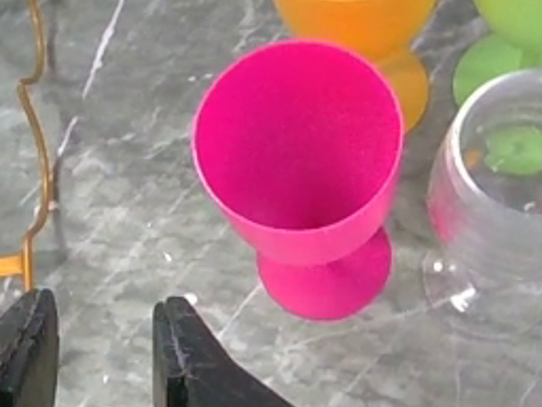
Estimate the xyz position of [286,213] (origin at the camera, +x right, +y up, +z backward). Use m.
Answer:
(0.007, -0.005, -0.430)

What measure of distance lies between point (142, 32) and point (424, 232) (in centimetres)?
22.7

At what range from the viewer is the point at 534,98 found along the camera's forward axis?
0.33m

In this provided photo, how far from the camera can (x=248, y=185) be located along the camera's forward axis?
39.7 cm

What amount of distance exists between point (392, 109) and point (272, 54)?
2.16 inches

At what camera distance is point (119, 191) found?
0.52 metres

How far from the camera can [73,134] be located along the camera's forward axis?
538mm

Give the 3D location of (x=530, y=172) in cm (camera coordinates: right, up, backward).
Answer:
(10.3, 1.2, -35.7)

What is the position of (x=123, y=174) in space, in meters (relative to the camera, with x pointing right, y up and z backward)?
(-0.094, 0.018, -0.523)

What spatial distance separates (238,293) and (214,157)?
0.479 feet

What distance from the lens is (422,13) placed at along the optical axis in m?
0.39

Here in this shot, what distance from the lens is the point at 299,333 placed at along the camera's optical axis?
47.4cm

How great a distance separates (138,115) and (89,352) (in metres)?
0.16

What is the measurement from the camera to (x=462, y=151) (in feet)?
1.08

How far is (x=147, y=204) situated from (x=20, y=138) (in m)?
0.10

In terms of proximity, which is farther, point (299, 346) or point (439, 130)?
point (439, 130)

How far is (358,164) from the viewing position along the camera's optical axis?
403mm

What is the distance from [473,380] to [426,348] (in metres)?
0.03

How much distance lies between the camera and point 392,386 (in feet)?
1.50
